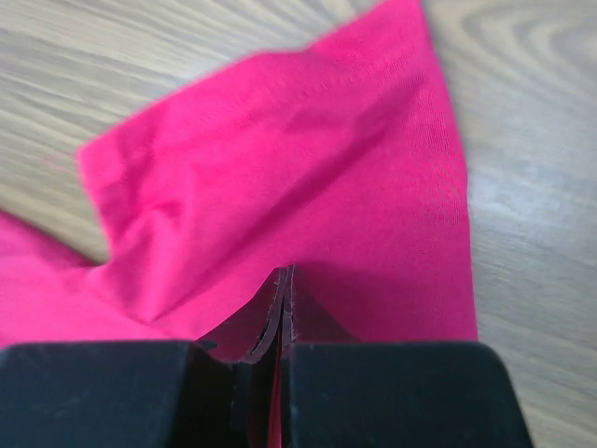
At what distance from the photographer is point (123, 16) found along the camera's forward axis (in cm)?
15.5

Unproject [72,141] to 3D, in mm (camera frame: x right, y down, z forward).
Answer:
(-110, -41, 176)

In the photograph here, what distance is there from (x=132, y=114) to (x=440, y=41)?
0.129 meters

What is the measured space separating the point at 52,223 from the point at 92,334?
0.204ft

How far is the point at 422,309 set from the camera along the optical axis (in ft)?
0.464

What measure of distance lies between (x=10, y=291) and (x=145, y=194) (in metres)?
0.115

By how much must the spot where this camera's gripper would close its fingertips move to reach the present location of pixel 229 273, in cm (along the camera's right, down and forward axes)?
(-2.6, 0.2, 1.3)

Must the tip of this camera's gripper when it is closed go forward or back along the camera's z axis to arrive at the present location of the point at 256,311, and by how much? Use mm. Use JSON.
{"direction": "back", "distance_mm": 51}

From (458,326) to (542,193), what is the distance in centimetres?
5.5

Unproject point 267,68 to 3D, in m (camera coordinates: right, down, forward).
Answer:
(-0.012, -0.059, 0.136)

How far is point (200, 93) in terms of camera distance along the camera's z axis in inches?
5.80

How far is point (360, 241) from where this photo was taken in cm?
14.3

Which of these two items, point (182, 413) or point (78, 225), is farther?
point (78, 225)

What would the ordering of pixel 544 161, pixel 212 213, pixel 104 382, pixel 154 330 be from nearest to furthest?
1. pixel 104 382
2. pixel 544 161
3. pixel 212 213
4. pixel 154 330

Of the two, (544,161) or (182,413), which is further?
(544,161)

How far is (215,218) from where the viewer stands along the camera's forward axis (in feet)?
0.498

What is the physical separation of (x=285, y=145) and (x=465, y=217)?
0.071 meters

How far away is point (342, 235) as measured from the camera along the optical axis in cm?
14.5

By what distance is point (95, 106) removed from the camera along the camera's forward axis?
168 millimetres

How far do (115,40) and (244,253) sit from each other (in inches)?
4.25

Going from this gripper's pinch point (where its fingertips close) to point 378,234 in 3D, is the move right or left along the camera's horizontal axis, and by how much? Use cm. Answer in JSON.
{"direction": "right", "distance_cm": 3.5}

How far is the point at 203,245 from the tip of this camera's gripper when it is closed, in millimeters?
38

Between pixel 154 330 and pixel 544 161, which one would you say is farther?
pixel 154 330

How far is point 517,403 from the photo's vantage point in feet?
0.102

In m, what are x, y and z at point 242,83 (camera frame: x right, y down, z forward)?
(-0.022, -0.055, 0.140)

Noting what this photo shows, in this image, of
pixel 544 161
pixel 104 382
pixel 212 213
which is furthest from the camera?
pixel 212 213

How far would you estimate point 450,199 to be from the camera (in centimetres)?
13.0
